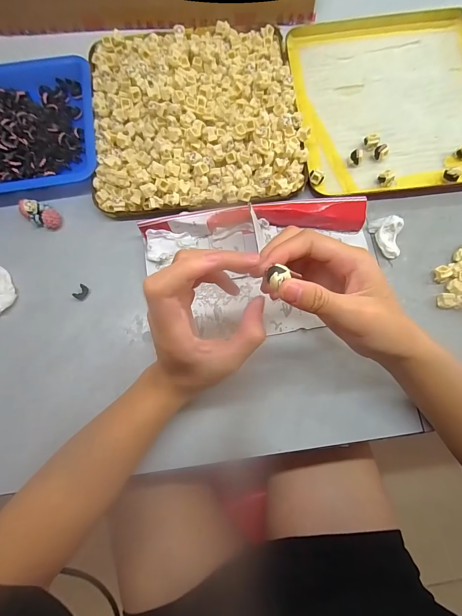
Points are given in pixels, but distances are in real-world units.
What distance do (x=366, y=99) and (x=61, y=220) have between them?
0.390 metres

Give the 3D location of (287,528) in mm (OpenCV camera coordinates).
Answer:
(78, 306, 408)

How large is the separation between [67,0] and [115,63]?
0.105 metres

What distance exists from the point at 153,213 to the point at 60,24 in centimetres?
29.6

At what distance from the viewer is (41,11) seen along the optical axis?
36.7cm

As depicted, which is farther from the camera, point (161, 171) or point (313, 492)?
point (313, 492)

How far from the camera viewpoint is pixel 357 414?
0.287m

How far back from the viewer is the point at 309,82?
1.191 feet

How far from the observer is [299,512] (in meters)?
0.412

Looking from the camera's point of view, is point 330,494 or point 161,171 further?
point 330,494

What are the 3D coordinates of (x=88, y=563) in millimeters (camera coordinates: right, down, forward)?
(-193, 347, 399)

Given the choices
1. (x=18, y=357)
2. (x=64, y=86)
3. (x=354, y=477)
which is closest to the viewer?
(x=18, y=357)

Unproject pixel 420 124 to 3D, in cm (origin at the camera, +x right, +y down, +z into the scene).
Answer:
(22.5, -21.7, 35.0)

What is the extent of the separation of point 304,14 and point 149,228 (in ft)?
1.156

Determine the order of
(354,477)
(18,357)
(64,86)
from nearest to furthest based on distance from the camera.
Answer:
(18,357) < (64,86) < (354,477)

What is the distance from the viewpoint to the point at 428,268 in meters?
0.315

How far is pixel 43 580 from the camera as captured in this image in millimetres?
230

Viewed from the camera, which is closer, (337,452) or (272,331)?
(272,331)

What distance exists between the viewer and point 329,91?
36.1 centimetres

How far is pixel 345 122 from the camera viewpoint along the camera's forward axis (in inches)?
13.97

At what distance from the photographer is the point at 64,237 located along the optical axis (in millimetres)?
330

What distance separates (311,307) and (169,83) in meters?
0.314

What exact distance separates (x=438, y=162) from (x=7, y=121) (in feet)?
1.631
